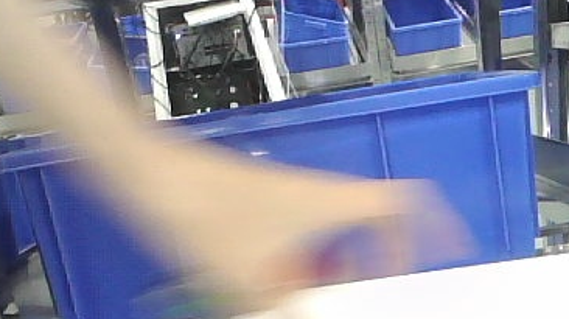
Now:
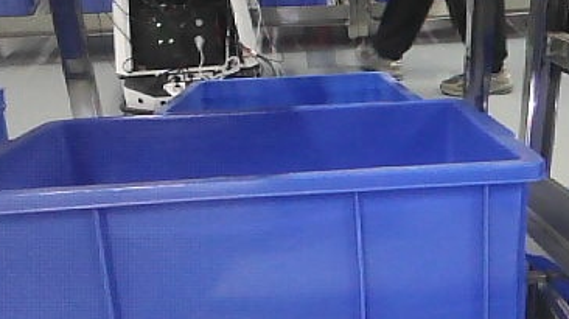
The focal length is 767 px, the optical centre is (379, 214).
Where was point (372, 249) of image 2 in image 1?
[395, 167]
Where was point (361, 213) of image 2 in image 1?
[383, 134]
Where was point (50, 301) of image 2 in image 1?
[122, 236]
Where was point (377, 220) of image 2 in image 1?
[398, 139]
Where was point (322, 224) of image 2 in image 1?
[349, 147]
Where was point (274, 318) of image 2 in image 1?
hidden
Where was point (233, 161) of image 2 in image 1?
hidden
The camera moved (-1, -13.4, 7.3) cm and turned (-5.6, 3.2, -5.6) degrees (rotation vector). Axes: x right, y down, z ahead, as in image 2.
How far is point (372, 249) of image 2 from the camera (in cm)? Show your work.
Match in image 1: (395, 167)
Lens distortion: small
Without the rotation = (395, 167) rotated by (5.6, -3.2, 5.6) degrees = (360, 91)
Shift in y = 91 - 249 = -158 px
Pixels from centre = 91 - 214 = -123 px
Depth = (focal length · move down - pixels from centre · move ahead) / shift = (767 · (-13.4) - (-123) · 7.3) / (-158) = (-10277.8 - (-897.9)) / (-158) = -9379.9 / (-158) = 59.4 cm
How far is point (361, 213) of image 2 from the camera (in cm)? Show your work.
Match in image 1: (383, 134)
Lens distortion: small
Without the rotation = (383, 134) rotated by (5.6, -3.2, 5.6) degrees = (352, 56)
Shift in y = 56 - 213 = -157 px
Pixels from centre = 56 - 214 = -158 px
Depth = (focal length · move down - pixels from centre · move ahead) / shift = (767 · (-13.4) - (-158) · 7.3) / (-157) = (-10277.8 - (-1153.4)) / (-157) = -9124.4 / (-157) = 58.1 cm
